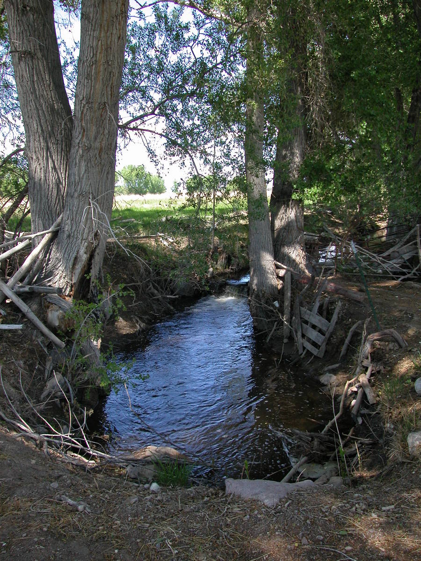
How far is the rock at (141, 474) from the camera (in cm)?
466.4
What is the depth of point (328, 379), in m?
7.777
